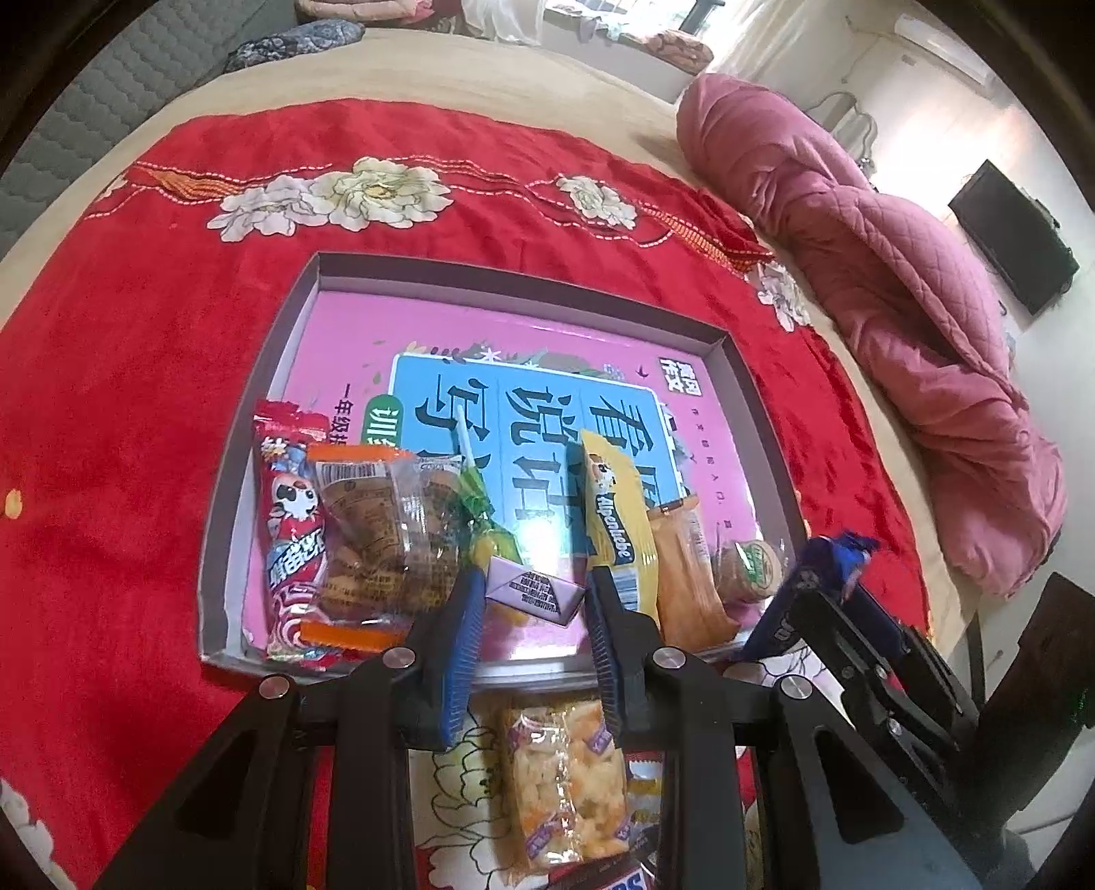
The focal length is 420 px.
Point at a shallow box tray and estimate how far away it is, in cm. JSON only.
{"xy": [226, 521], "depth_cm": 13.4}
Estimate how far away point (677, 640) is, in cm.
18.1
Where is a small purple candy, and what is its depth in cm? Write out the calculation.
Pixel: (534, 594)
Endpoints: (525, 613), (538, 572)
Apparent span = √((538 - 525)² + (613 - 572)²) = 43 px
Actual span ≈ 1.3 cm
Distance from the camera = focal length · actual span / apparent span = 420 · 1.3 / 43 = 12.7 cm
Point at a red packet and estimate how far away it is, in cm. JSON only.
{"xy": [288, 541], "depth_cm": 13.5}
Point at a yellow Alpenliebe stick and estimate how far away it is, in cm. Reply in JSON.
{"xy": [616, 521], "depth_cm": 18.8}
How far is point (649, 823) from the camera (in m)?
0.136
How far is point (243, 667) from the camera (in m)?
0.105
